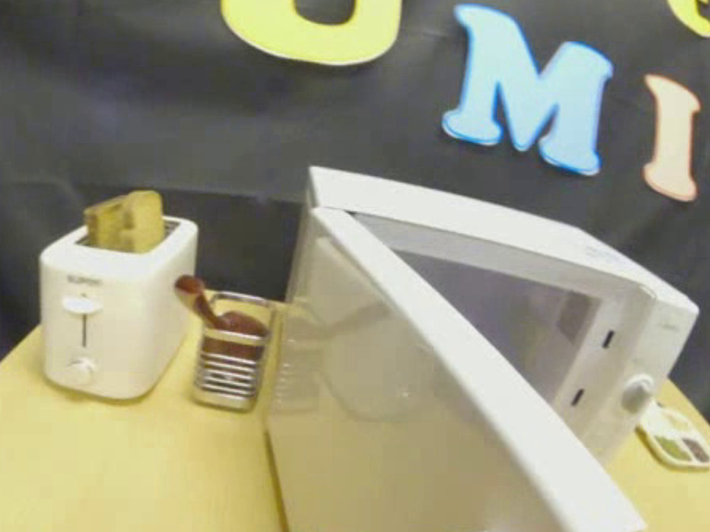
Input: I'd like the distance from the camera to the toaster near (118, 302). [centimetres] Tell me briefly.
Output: Approximately 45.1 cm.
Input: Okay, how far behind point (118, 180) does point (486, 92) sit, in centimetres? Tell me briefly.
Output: Looks like 15.4 cm.
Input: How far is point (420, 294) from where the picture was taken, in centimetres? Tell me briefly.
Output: 29.2 cm or so.
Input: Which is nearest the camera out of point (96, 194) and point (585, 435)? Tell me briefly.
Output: Point (585, 435) is in front.
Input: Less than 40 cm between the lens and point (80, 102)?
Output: No.
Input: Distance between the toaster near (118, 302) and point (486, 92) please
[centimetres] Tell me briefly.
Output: Best guess: 83.7 cm.
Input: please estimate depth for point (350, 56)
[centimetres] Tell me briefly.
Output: I'd estimate 87.1 cm.
